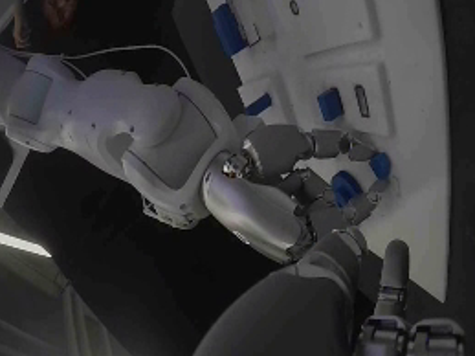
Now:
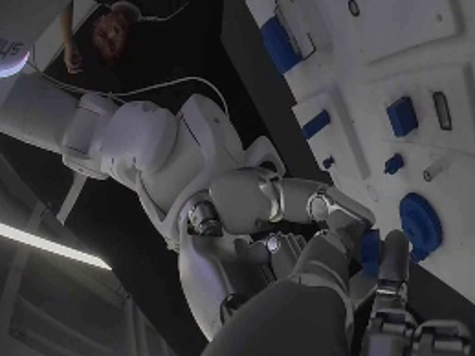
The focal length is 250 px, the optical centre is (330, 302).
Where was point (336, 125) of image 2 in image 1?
[276, 107]
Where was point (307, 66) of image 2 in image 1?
[252, 52]
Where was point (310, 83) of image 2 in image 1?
[255, 67]
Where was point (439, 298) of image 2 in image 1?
[367, 266]
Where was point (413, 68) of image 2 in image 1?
[341, 64]
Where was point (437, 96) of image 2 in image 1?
[358, 88]
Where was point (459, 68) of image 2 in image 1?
[375, 67]
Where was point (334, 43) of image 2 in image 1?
[277, 35]
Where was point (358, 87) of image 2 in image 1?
[295, 76]
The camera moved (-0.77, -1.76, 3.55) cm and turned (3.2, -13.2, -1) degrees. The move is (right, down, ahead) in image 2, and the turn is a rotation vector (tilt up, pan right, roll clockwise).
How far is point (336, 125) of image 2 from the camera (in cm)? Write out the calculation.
In image 1: (276, 107)
Lens distortion: too large to triangulate
Depth ~ 29.0 cm
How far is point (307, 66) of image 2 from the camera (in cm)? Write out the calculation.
In image 1: (252, 52)
Lens distortion: too large to triangulate
Depth ~ 27.7 cm
